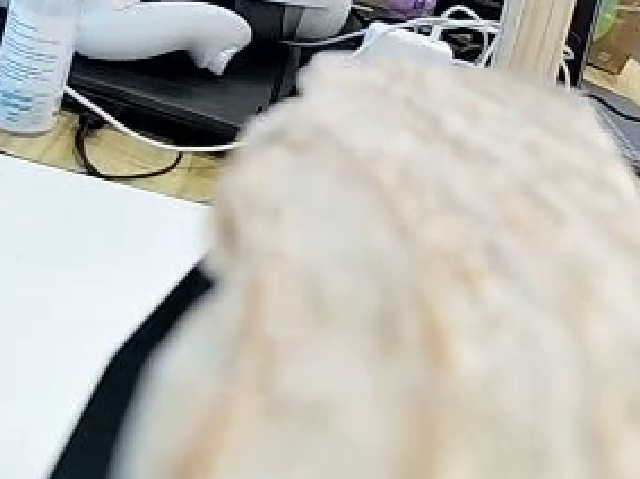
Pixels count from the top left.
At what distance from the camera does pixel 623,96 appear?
It's about 1.121 m away.

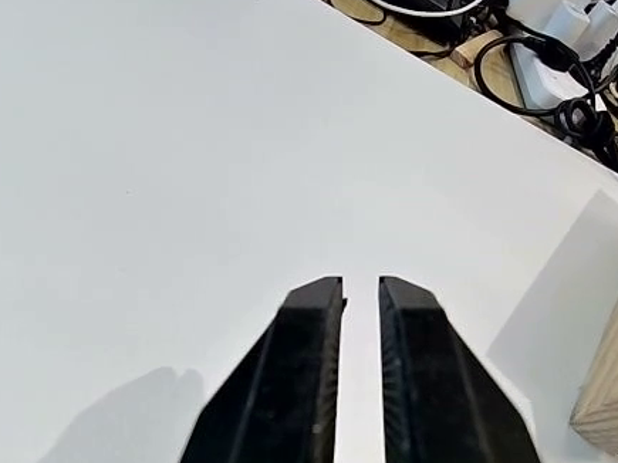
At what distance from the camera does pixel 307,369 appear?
It's about 0.066 m away.

